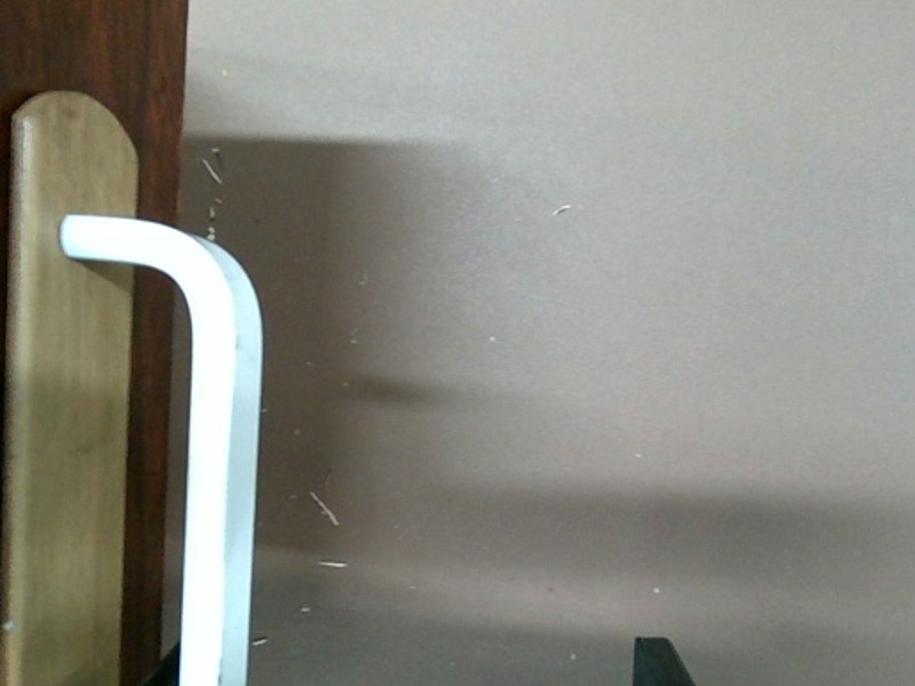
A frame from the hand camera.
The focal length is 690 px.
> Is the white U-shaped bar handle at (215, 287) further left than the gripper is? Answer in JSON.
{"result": true}
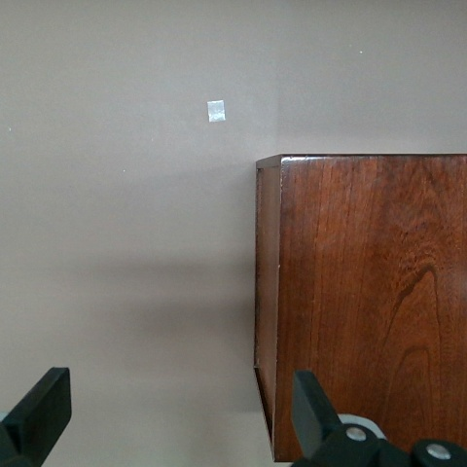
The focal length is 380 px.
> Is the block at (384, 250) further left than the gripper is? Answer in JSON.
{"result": false}
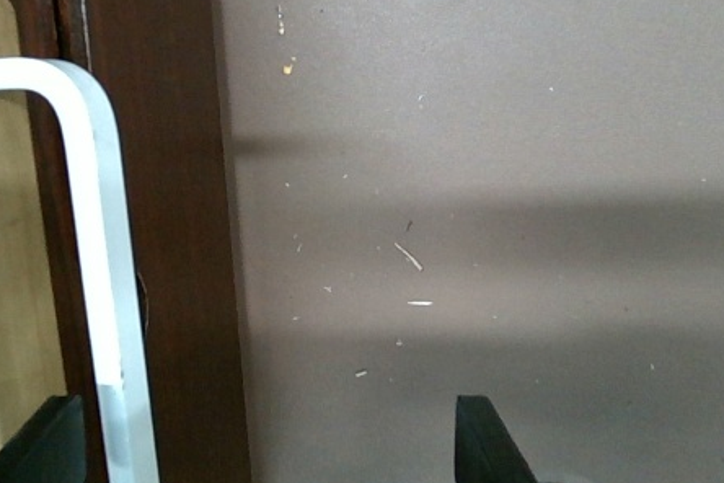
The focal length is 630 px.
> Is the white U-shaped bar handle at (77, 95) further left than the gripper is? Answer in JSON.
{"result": true}
